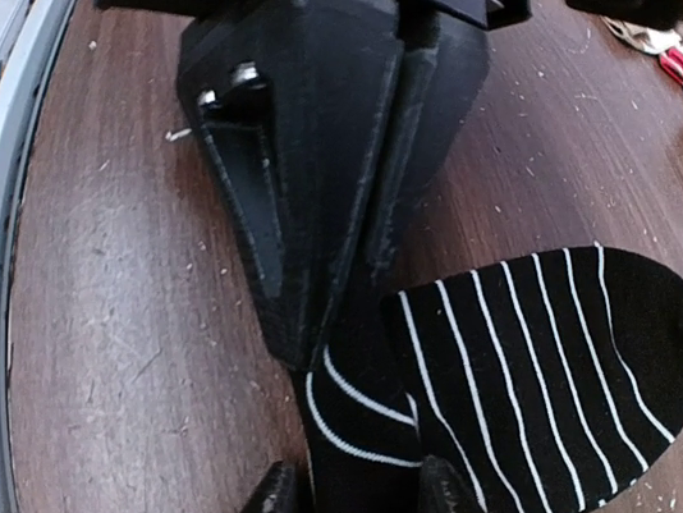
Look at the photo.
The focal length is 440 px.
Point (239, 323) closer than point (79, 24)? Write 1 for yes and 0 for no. 1
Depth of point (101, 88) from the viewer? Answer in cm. ~13.1 cm
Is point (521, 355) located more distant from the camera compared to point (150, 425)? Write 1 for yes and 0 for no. 1
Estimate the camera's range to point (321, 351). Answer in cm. ~9.1 cm
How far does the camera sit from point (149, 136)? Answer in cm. ~12.7 cm
